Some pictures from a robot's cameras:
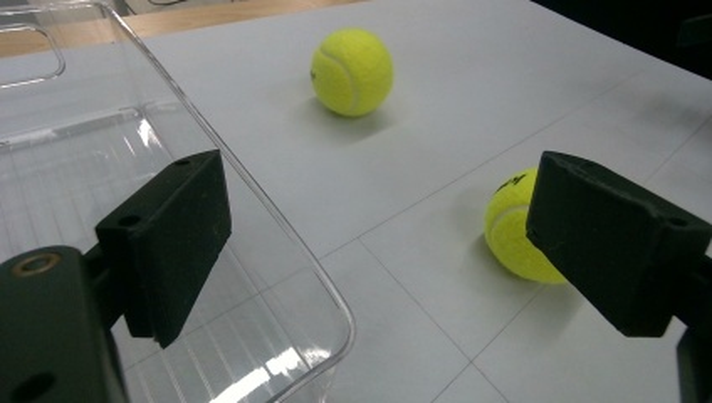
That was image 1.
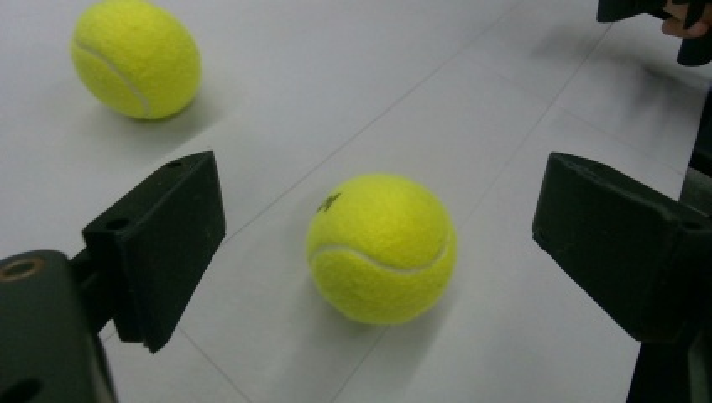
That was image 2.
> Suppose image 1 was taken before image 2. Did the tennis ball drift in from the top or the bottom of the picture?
the top
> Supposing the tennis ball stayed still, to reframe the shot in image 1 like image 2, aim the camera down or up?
up
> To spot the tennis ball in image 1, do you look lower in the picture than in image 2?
no
